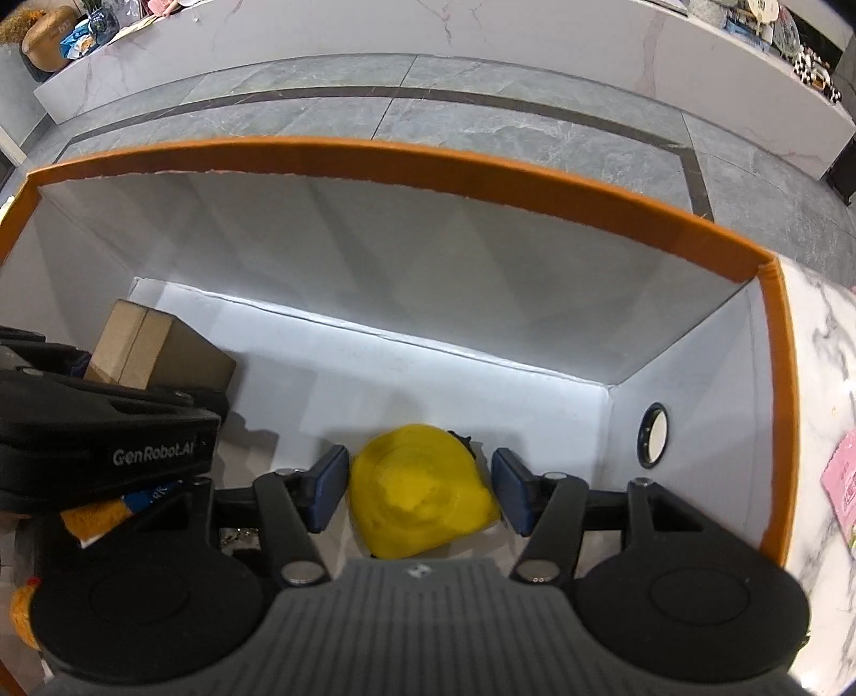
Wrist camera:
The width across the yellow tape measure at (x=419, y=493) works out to 4.6 centimeters.
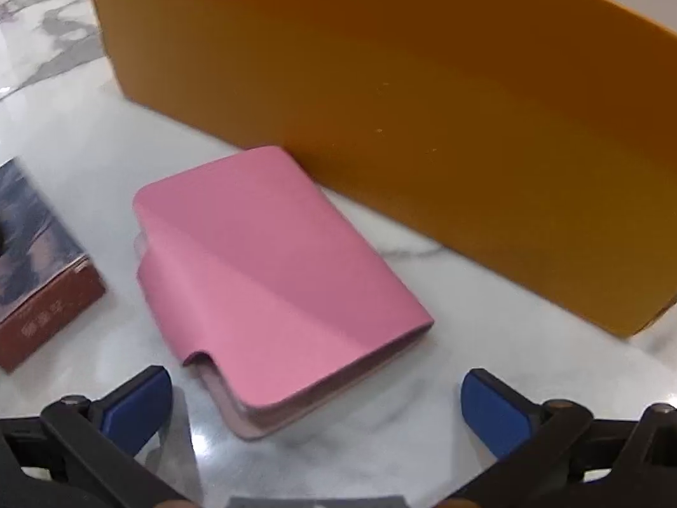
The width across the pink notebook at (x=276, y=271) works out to 7.5 centimeters.
